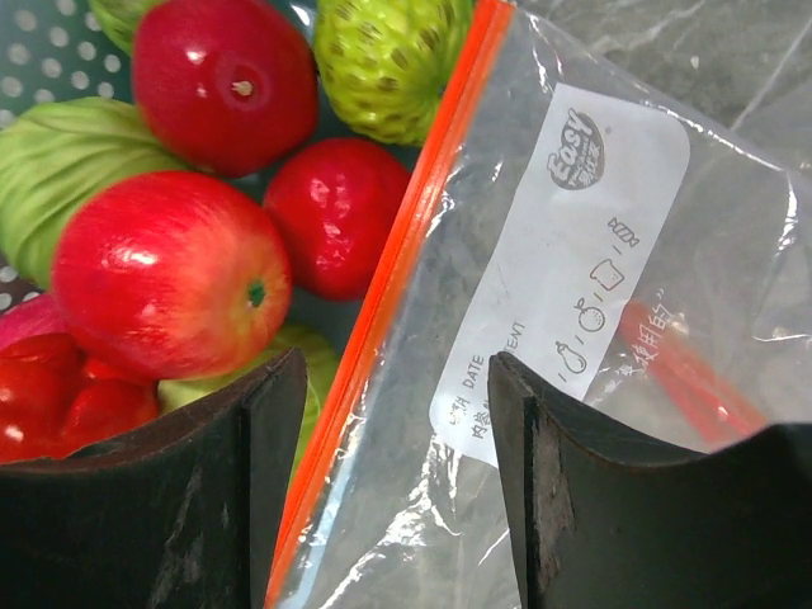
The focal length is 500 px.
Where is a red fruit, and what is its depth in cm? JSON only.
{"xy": [223, 70], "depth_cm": 18.5}
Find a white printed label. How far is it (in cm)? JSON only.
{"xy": [574, 199], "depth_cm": 17.1}
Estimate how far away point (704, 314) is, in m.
0.246
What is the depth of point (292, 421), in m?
0.122
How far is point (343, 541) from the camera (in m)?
0.202
